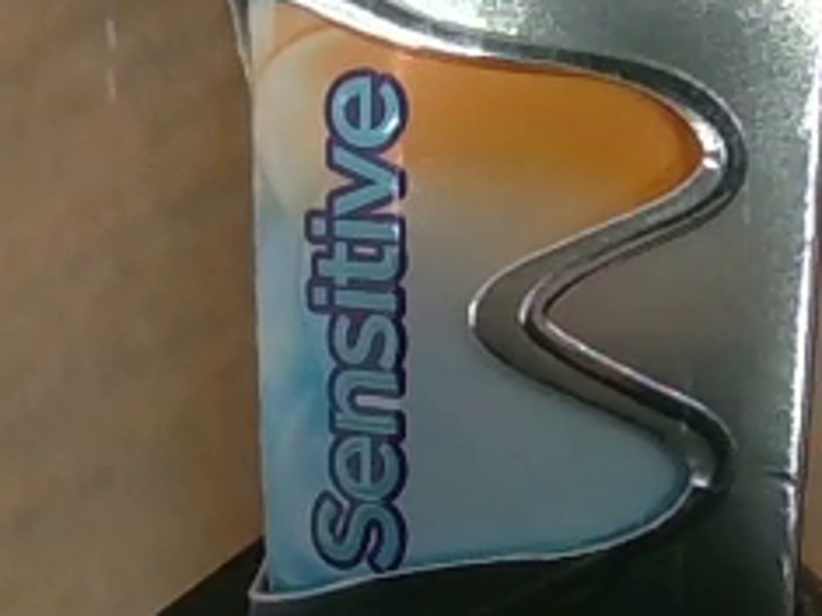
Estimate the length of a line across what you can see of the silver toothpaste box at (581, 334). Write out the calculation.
Actual size: about 4.4 cm
Edge pixels: (260, 334), (809, 334)
Apparent size = 809 - 260 = 549 px
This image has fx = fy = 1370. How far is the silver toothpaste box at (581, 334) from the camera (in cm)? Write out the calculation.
Depth = focal length * actual size / apparent size = 1370 * 4.4 / 549 = 11.0 cm
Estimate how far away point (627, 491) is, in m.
0.110
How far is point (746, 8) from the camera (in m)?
0.104
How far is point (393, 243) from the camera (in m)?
0.109
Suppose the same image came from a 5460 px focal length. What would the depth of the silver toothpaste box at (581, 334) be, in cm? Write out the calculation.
Depth = focal length * actual size / apparent size = 5460 * 4.4 / 549 = 43.8 cm
